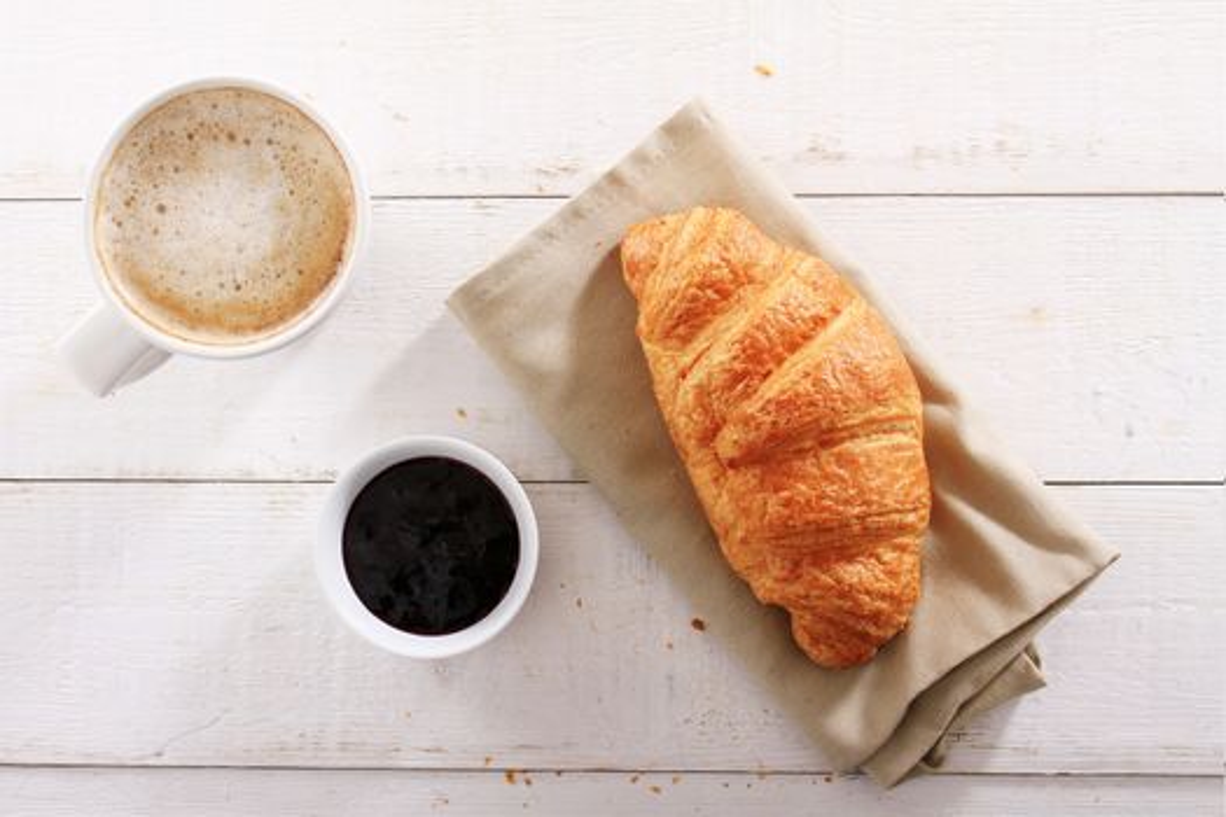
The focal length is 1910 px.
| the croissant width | 7.6 centimeters |
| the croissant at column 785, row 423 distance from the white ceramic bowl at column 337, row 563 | 15.4 centimeters |
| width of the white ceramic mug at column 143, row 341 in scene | 7.6 centimeters |
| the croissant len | 14.8 centimeters |
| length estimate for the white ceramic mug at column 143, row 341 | 11.0 centimeters |
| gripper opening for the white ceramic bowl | 7.2 centimeters |
